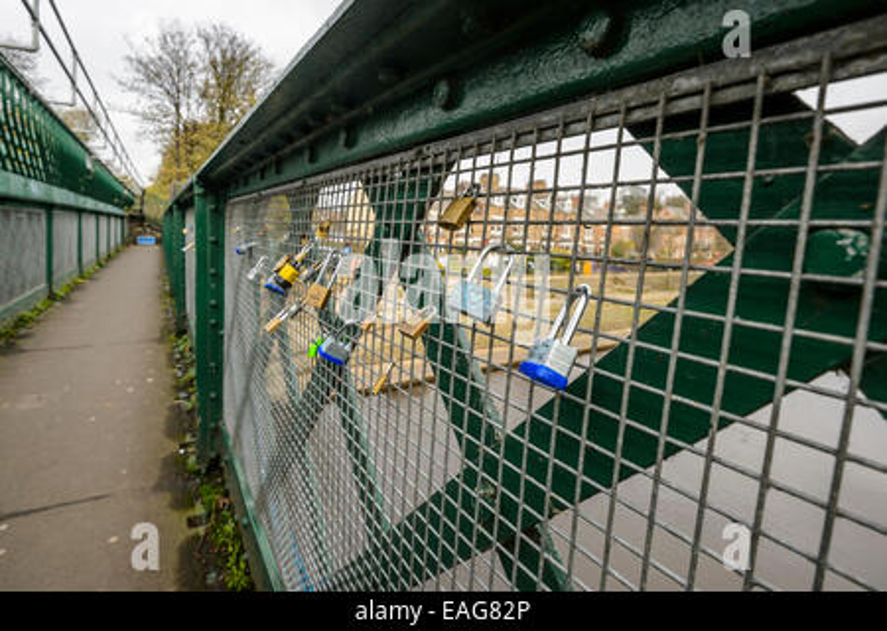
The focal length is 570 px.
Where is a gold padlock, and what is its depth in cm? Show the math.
Position in the image: (322, 286)
Opposite edges: (316, 308), (334, 253)
Size in pixels = sqrt((334 - 316)^2 + (308 - 253)^2) = 58 px
True size: about 8.1 cm
Depth = focal length * true size / size in pixels = 570 * 8.1 / 58 = 79.6 cm
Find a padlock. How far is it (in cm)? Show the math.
Position in the image: (556, 350)
Opposite edges: (541, 381), (586, 284)
Size in pixels = sqrt((586 - 541)^2 + (381 - 284)^2) = 107 px
True size: about 8.8 cm
Depth = focal length * true size / size in pixels = 570 * 8.8 / 107 = 46.9 cm
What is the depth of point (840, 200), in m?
0.39
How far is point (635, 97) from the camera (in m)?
0.46
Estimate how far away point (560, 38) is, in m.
0.51
